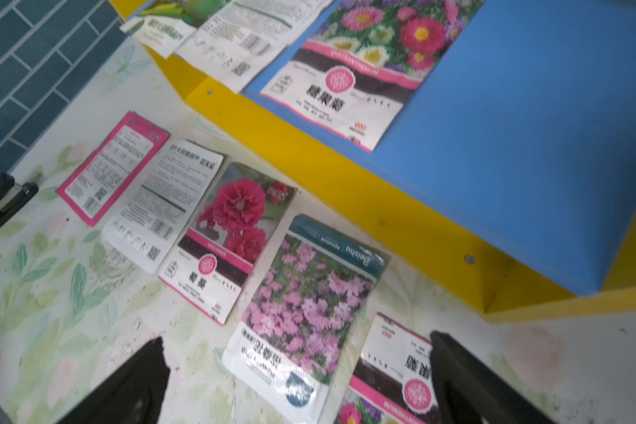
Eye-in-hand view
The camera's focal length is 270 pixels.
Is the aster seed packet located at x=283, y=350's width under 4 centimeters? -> Nope
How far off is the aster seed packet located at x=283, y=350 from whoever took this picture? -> That's 278 millimeters.
